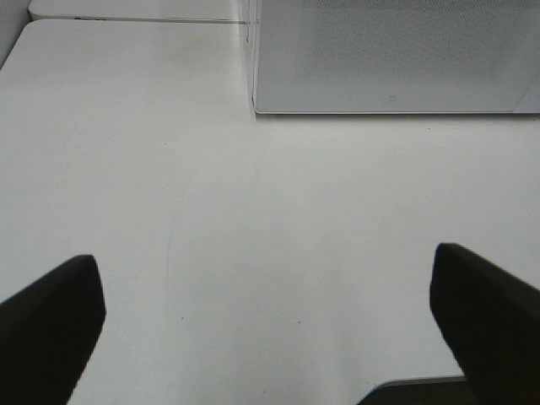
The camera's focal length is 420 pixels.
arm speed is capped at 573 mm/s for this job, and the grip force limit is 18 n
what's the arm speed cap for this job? 573 mm/s
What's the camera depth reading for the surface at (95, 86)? ~0.588 m
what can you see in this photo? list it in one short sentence there's a plain white surface, a grey speckled panel with a thin pale edge, two black gripper fingers and a dark shape at the bottom right.
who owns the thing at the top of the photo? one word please unknown
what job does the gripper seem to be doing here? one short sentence it's not clear, since the gripper is just open with nothing held between its fingers.
